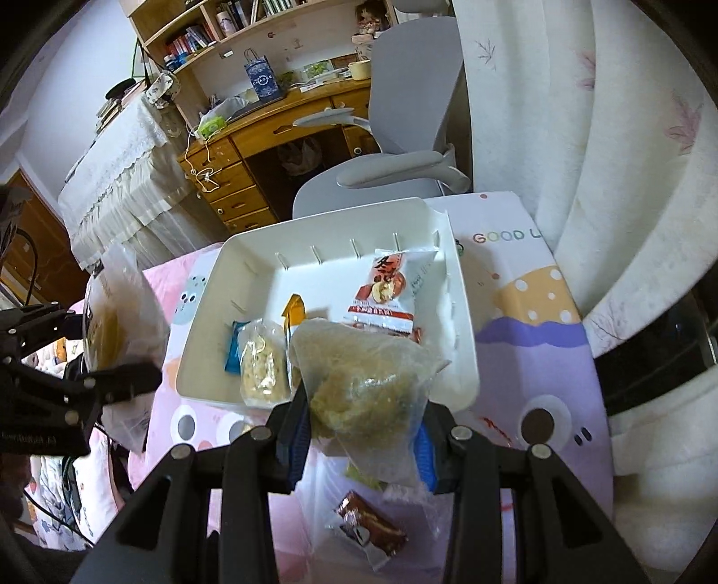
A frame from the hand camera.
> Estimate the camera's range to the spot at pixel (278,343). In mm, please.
It's about 318 millimetres away.
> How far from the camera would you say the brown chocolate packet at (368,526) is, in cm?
Close to 19.9 centimetres.
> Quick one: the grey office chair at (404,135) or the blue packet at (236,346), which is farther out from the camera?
That would be the grey office chair.
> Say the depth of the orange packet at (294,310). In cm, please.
32.7 centimetres from the camera.
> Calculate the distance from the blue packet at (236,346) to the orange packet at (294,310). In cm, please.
Estimated: 10.2 centimetres.
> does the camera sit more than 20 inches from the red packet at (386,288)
Nope.
